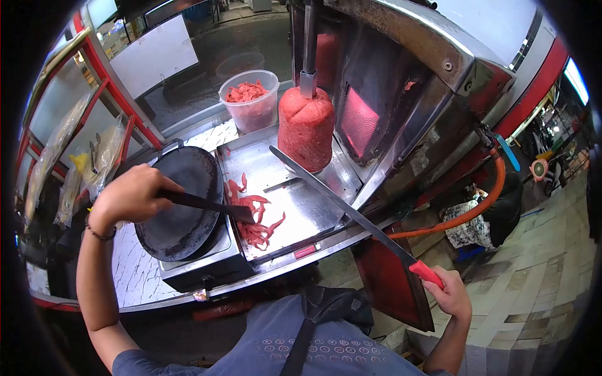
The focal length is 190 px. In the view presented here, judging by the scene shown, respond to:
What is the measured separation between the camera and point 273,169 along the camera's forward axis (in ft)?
1.967

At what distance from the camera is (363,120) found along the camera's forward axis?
405 millimetres

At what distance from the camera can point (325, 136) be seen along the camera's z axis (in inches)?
14.02

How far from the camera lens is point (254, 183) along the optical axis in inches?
22.97

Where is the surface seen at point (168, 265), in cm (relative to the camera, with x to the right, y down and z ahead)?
(-39.2, 19.8, 41.1)

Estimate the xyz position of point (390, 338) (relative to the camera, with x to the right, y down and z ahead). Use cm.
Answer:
(72.6, 126.8, 123.2)

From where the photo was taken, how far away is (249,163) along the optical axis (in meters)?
0.617

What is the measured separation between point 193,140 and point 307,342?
0.818 metres

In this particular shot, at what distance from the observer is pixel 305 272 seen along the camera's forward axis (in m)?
1.385

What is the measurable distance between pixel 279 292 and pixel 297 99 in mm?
1260

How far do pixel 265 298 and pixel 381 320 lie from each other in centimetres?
98.1

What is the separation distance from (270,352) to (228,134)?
73.4 cm

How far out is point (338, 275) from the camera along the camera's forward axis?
145.3 centimetres

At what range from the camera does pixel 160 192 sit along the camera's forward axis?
28.3 centimetres

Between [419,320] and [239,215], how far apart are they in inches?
28.82

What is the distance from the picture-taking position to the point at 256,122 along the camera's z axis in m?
0.639

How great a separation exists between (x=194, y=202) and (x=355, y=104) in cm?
42.8

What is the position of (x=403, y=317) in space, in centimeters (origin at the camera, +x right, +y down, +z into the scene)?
(41.9, 54.2, 64.9)

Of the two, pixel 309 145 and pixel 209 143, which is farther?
pixel 209 143
